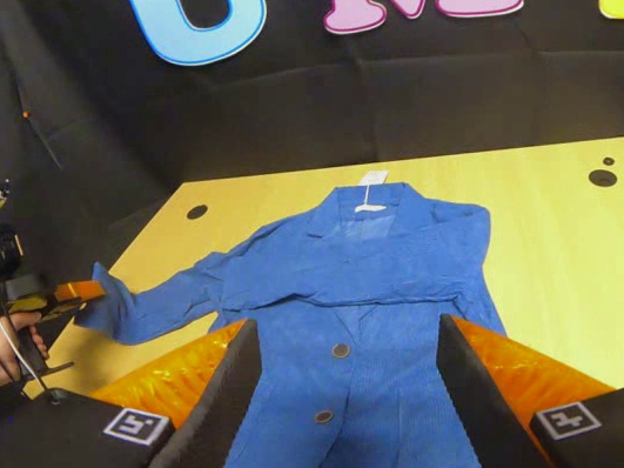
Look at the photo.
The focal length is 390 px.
Camera-to-point (293,247) range? A rough figure will do. I'd estimate 0.64 m.
depth from camera for point (272,400)
A rough figure will do. I'd estimate 0.39 m.
Out of point (181,155) and point (594,348), which is closer in? It looks like point (594,348) is nearer.
Looking at this photo, what's the depth of point (602,78)? A rough figure will do. Roughly 0.50 m.
What's the camera depth reading for point (376,28)? A rough figure will do. Estimated at 0.56 m.
Say how far point (376,28) is from point (181,155). A rough figure will do. roughly 0.61 m
Point (108,349) closer than 1 m to the lens? Yes.
